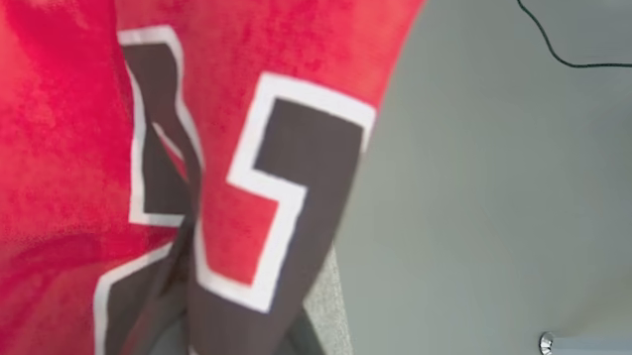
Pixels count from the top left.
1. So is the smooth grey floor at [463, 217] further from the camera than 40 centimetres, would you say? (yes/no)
yes
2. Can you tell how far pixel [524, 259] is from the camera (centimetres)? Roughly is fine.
105
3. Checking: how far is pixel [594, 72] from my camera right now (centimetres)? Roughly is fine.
125
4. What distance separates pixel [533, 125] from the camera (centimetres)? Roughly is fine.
113
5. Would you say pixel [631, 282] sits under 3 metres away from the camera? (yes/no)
yes
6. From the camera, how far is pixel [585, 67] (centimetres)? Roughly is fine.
124
